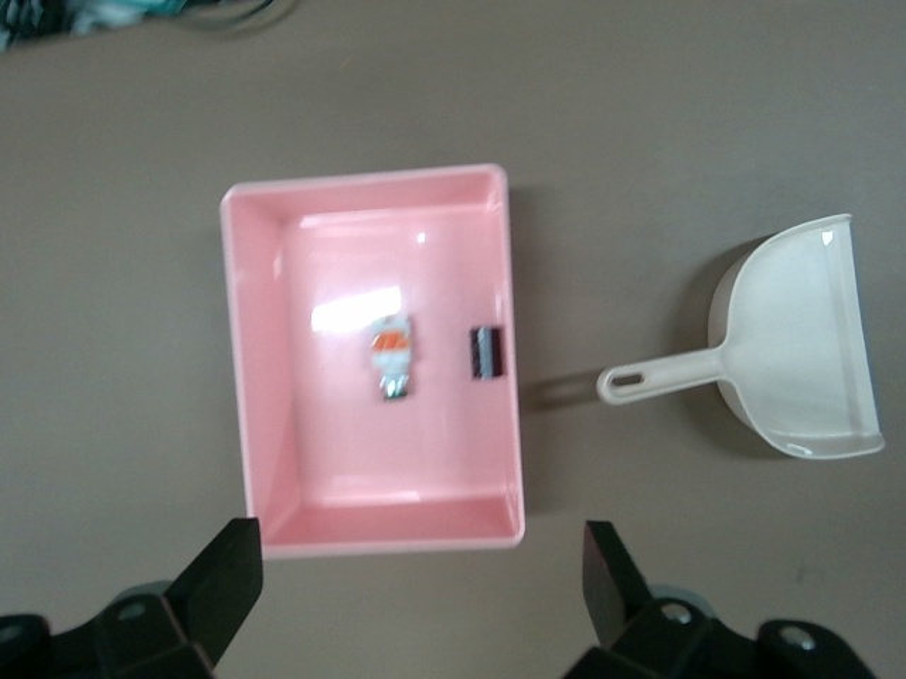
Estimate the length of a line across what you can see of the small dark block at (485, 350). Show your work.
Real span ≈ 5.2 cm
Opposite edges: (485, 325), (487, 378)
Span in pixels = √((487 − 485)² + (378 − 325)²) = 53 px
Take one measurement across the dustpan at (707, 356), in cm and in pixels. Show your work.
Real span ≈ 26.3 cm
Opposite edges: (602, 373), (862, 333)
Span in pixels = √((862 − 602)² + (373 − 333)²) = 263 px
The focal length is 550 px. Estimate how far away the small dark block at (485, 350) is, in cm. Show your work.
Depth = focal length × real span ÷ span in pixels = 550 × 5.2 ÷ 53 = 54.0 cm
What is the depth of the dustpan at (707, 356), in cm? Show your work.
Depth = focal length × real span ÷ span in pixels = 550 × 26.3 ÷ 263 = 55.0 cm
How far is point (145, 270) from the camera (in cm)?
57.2
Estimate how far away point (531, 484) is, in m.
0.561
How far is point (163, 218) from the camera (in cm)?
56.9
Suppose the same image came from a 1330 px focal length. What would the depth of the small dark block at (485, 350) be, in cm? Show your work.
Depth = focal length × real span ÷ span in pixels = 1330 × 5.2 ÷ 53 = 130.5 cm
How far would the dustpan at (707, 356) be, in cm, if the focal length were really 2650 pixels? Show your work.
Depth = focal length × real span ÷ span in pixels = 2650 × 26.3 ÷ 263 = 265.0 cm
